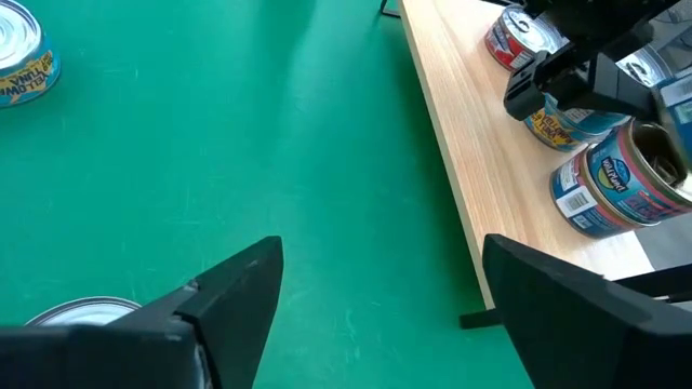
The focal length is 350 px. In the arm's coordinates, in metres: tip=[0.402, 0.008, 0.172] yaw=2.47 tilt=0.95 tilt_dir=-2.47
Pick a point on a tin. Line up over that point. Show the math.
Tin: at (29, 58)
Spot straight below the gripper: (290, 341)
Error right in the picture ≈ -0.210 m
Error up in the picture ≈ 0.173 m
Picture right, in the arm's axes = (cos(yaw), sin(yaw)) = (cos(2.47), sin(2.47)) = (-0.783, 0.622)
Picture up, in the arm's axes = (-sin(yaw), cos(yaw)) = (-0.622, -0.783)
Move = error right × picture right + error up × picture up = -0.210 × (-0.783, 0.622) + 0.173 × (-0.622, -0.783) = (0.057, -0.266) m
New position = tip + move = (0.402, 0.008) + (0.057, -0.266) = (0.459, -0.258) m
Distance to move = √(0.057² + (-0.266)²) = 0.272 m
Lined up to begin with (within 0.02 m)? 0.272 ≥ 0.02, so no
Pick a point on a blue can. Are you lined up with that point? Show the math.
Blue can: at (589, 214)
Spot straight below the gripper: (290, 341)
Error right in the picture ≈ 0.242 m
Error up in the picture ≈ 0.103 m
Picture right, in the arm's axes = (cos(yaw), sin(yaw)) = (cos(2.47), sin(2.47)) = (-0.783, 0.622)
Picture up, in the arm's axes = (-sin(yaw), cos(yaw)) = (-0.622, -0.783)
Move = error right × picture right + error up × picture up = 0.242 × (-0.783, 0.622) + 0.103 × (-0.622, -0.783) = (-0.254, 0.070) m
New position = tip + move = (0.402, 0.008) + (-0.254, 0.070) = (0.148, 0.078) m
Distance to move = √((-0.254)² + 0.070²) = 0.263 m
Lined up (within 0.02 m)? 0.263 ≥ 0.02, so no
